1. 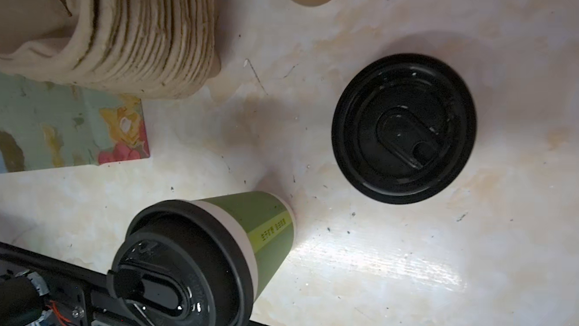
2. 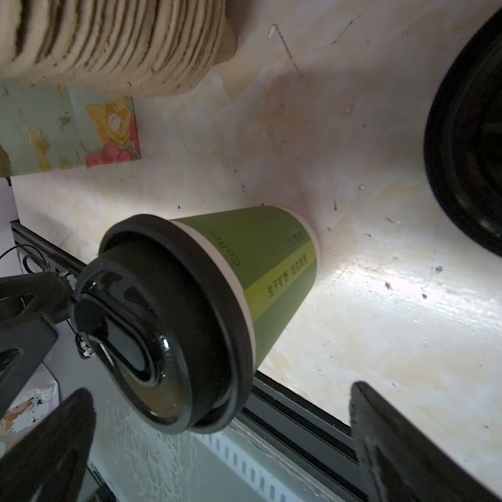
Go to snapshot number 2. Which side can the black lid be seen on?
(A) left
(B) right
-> (A)
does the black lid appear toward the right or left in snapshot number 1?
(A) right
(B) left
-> (A)
